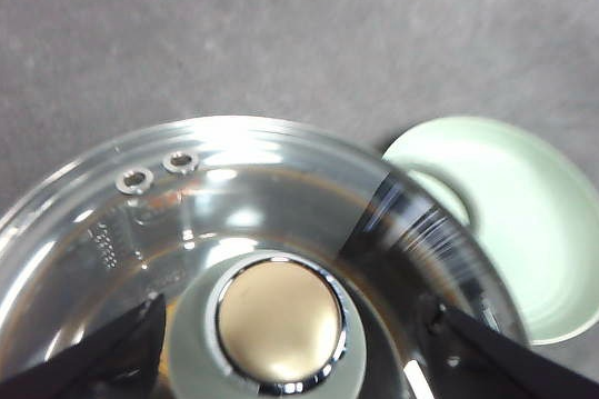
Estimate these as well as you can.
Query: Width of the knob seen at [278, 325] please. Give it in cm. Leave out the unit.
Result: 3.9
